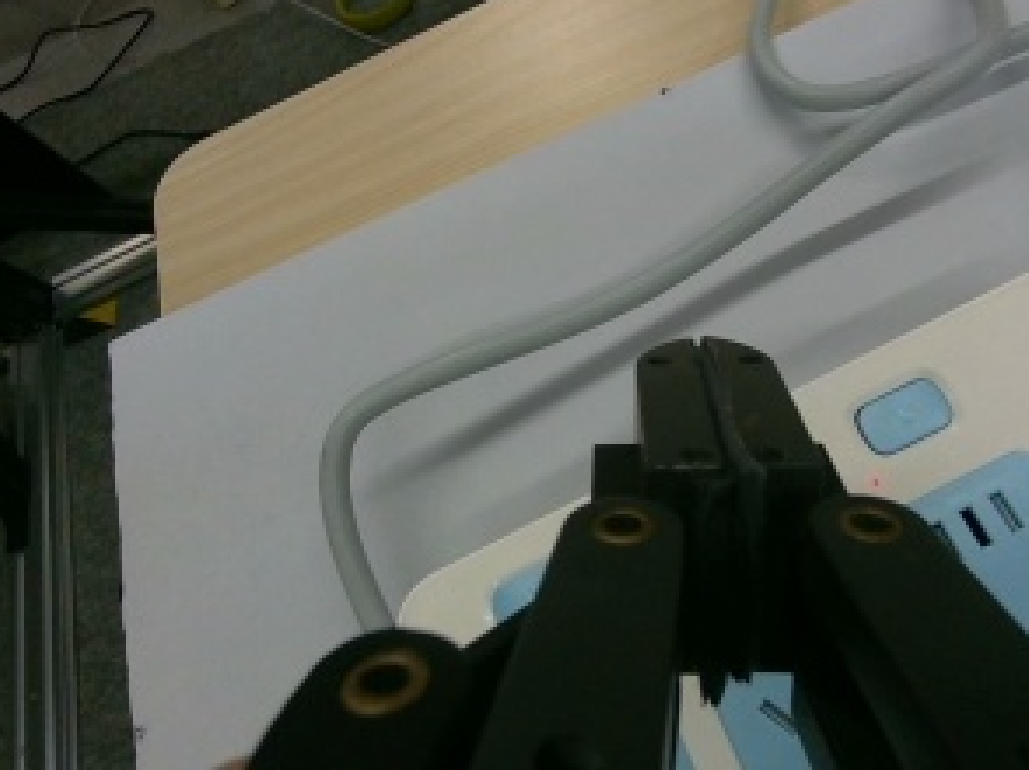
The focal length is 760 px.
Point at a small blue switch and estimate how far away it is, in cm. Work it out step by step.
Position in the image: (901, 414)
Edge pixels: (866, 436), (942, 398)
Apparent size = √((942 - 866)² + (436 - 398)²) = 85 px
Physical size ≈ 1.7 cm
Depth = focal length × physical size / apparent size = 760 × 1.7 / 85 = 15.2 cm
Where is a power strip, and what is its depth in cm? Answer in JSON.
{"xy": [1020, 418], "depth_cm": 14.8}
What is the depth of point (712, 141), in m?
0.23
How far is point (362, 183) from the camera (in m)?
0.28
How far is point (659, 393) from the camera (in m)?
0.10
